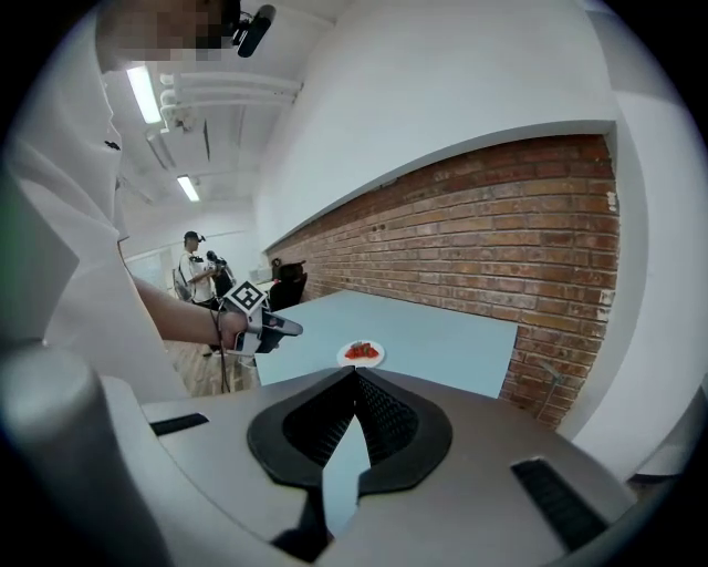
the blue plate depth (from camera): no blue plate in view
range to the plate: 49cm
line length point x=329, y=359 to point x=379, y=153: 93cm
